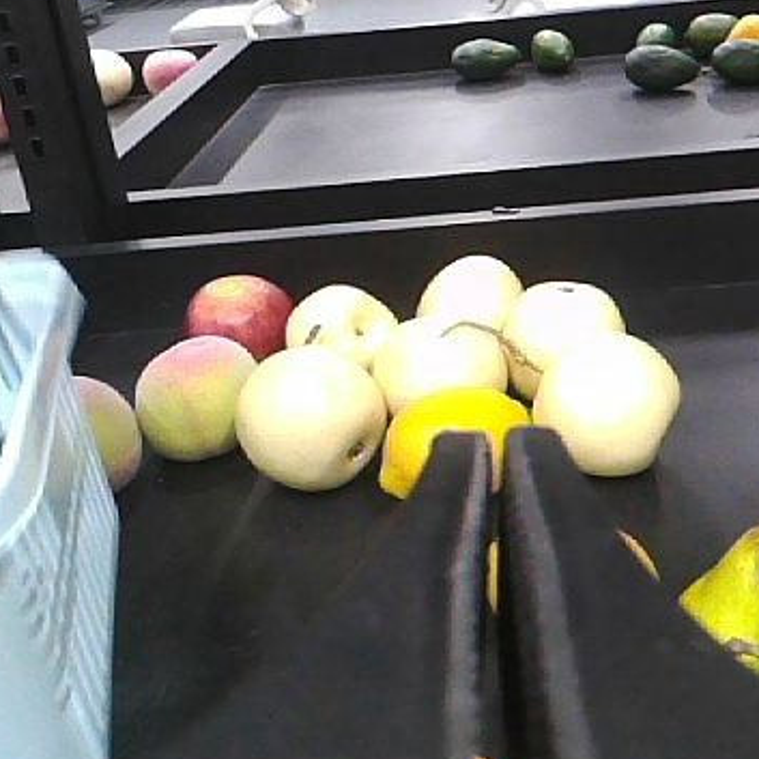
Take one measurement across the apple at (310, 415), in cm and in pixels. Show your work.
Physical size ~ 8.0 cm
Edges: (278, 481), (341, 354)
Apparent size = sqrt((341 - 278)**2 + (481 - 354)**2) = 142 px
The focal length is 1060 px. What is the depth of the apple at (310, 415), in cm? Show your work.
Depth = focal length * physical size / apparent size = 1060 * 8.0 / 142 = 59.7 cm
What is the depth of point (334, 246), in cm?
83.1
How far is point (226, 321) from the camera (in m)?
0.728
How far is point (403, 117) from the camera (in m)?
1.385
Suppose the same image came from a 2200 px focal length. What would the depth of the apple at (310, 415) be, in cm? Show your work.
Depth = focal length * physical size / apparent size = 2200 * 8.0 / 142 = 123.9 cm
